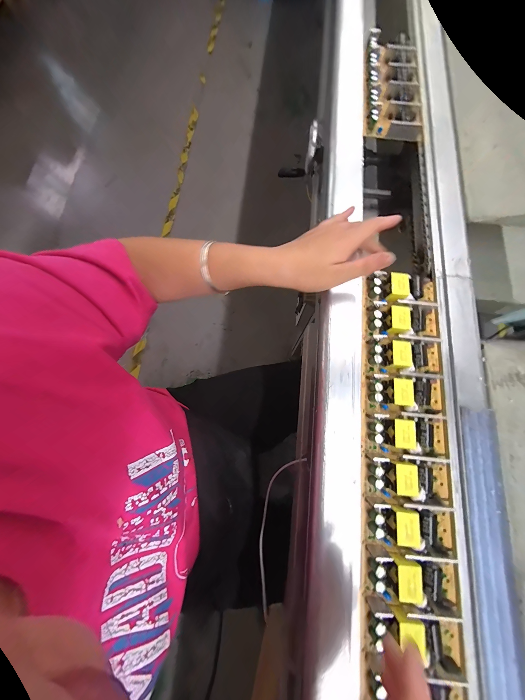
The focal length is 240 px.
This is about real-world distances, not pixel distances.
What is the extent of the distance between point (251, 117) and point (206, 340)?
1.352 m

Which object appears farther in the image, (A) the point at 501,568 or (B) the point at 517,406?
(B) the point at 517,406

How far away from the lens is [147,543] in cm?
23.1

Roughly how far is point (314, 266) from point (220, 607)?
56.8cm

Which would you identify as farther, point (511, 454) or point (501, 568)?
point (511, 454)

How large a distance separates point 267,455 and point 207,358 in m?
0.736

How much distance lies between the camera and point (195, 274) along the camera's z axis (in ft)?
1.135

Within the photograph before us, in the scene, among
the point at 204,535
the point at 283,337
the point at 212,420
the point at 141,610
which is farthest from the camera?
the point at 283,337

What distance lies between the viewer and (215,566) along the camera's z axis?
400mm

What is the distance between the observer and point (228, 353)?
4.061ft

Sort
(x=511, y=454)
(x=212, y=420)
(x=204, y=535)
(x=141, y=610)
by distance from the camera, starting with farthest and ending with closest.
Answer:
1. (x=212, y=420)
2. (x=204, y=535)
3. (x=511, y=454)
4. (x=141, y=610)

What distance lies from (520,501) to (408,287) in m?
0.257

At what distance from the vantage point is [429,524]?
24.1 cm

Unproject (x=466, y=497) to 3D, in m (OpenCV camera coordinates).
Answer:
(0.212, 0.153, 0.253)

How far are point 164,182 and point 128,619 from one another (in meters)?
1.885

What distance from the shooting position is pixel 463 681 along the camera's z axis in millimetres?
213

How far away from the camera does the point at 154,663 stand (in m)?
0.209

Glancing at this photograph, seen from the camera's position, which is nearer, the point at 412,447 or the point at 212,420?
the point at 412,447

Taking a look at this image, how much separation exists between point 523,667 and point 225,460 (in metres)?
0.384

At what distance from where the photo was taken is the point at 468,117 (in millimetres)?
401

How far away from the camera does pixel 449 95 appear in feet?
1.330

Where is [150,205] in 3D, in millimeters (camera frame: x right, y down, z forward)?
(-686, -885, 1491)

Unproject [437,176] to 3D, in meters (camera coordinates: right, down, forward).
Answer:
(0.260, -0.257, 0.361)
